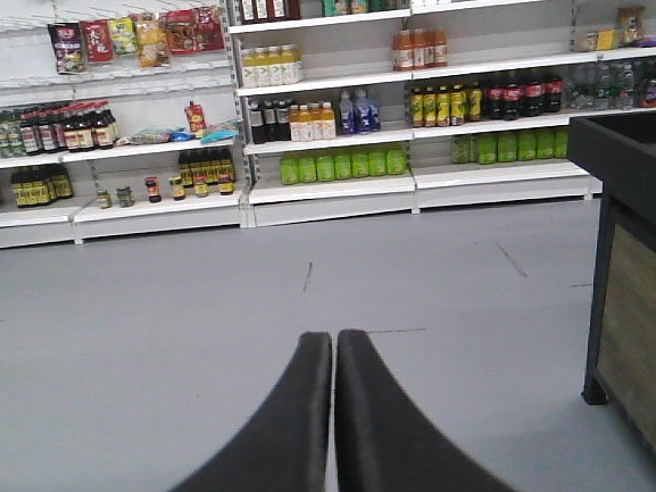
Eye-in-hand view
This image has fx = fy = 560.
- The wood-sided stand @ <649, 318> is how far from the camera? Reply in plain English.
- I'd say 1.16 metres.
- Can you tell how far the surface at <554, 263> is from the camera? Reply in plain English.
- 2.33 metres or so.
- What is the distance between the camera and the surface at <592, 490>? Reply in plain English.
- It's about 1.27 metres away.
